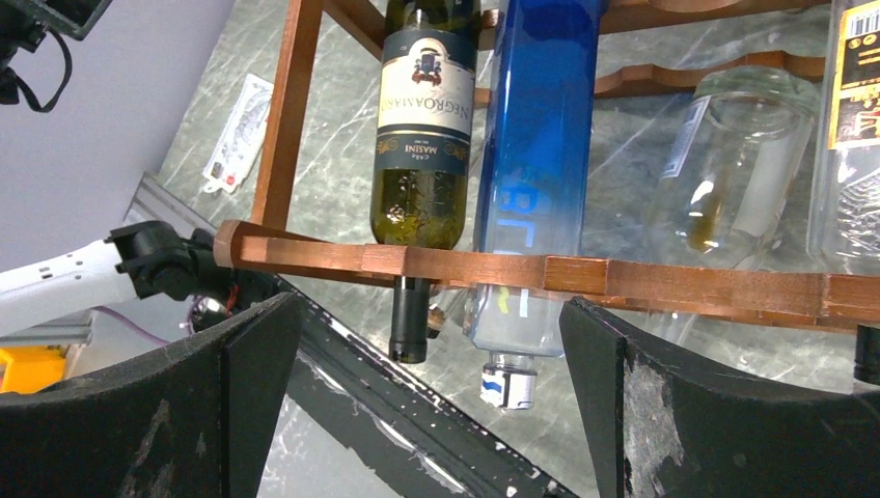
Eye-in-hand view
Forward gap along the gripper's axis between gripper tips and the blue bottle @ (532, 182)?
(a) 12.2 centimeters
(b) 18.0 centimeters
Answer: (a) 12.2 centimeters
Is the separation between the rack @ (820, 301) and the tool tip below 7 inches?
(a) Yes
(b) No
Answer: (a) Yes
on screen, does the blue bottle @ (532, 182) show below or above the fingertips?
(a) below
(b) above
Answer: (b) above
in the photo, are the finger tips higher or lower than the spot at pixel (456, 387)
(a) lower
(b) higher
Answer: (b) higher
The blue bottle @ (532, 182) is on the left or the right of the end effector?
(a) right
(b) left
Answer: (a) right
